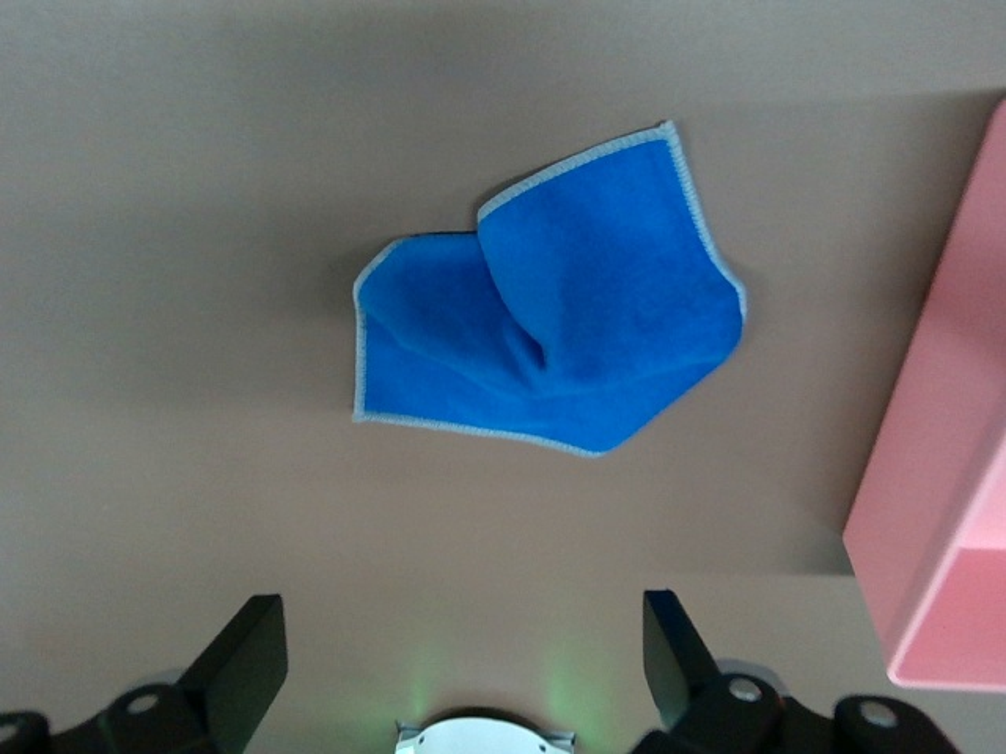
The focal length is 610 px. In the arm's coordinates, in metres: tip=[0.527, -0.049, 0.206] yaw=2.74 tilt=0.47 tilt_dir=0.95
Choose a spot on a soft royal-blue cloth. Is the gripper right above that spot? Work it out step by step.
Soft royal-blue cloth: pixel (554, 325)
Where the gripper would land: (519, 299)
Gap right in the image: about 0.018 m
Gap up in the image: about -0.012 m
Image right, in the arm's axes = (cos(yaw), sin(yaw)) = (cos(2.74), sin(2.74)) = (-0.920, 0.391)
Image up, in the arm's axes = (-sin(yaw), cos(yaw)) = (-0.391, -0.920)
Move = gap right * image right + gap up * image up = 0.018 * (-0.920, 0.391) + (-0.012) * (-0.391, -0.920) = (-0.012, 0.018) m
Target = tip + move = (0.527, -0.049) + (-0.012, 0.018) = (0.515, -0.031) m
Distance to move = sqrt((-0.012)^2 + 0.018^2) = 0.022 m
Lined up (within 0.02 m)? 0.022 >= 0.02, so no
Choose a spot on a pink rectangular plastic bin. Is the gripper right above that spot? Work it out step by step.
Pink rectangular plastic bin: pixel (928, 522)
Where the gripper would land: (519, 299)
Gap right in the image: about 0.220 m
Gap up in the image: about -0.099 m
Image right, in the arm's axes = (cos(yaw), sin(yaw)) = (cos(2.74), sin(2.74)) = (-0.920, 0.391)
Image up, in the arm's axes = (-sin(yaw), cos(yaw)) = (-0.391, -0.920)
Move = gap right * image right + gap up * image up = 0.220 * (-0.920, 0.391) + (-0.099) * (-0.391, -0.920) = (-0.164, 0.177) m
Target = tip + move = (0.527, -0.049) + (-0.164, 0.177) = (0.363, 0.128) m
Distance to move = sqrt((-0.164)^2 + 0.177^2) = 0.241 m
Lined up (within 0.02 m)? 0.241 >= 0.02, so no
